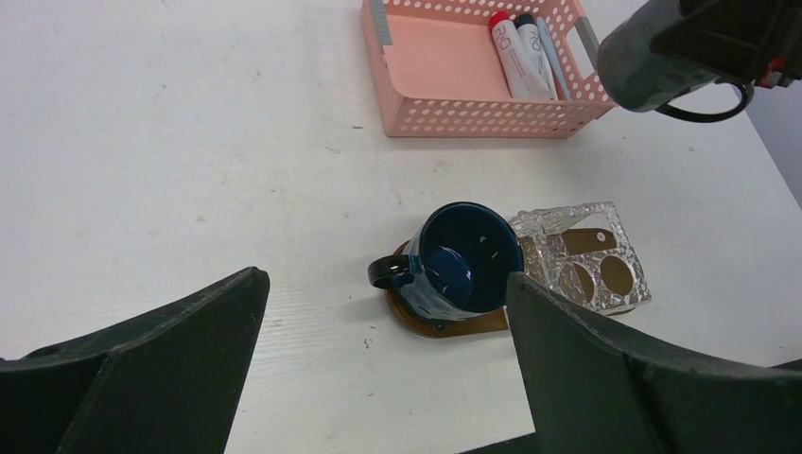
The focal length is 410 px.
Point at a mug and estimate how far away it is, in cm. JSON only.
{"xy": [455, 264], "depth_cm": 38.9}
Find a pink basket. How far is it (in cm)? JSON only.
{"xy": [435, 66], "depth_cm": 53.3}
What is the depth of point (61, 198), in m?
0.350
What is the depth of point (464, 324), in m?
0.392
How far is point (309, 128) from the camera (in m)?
0.447
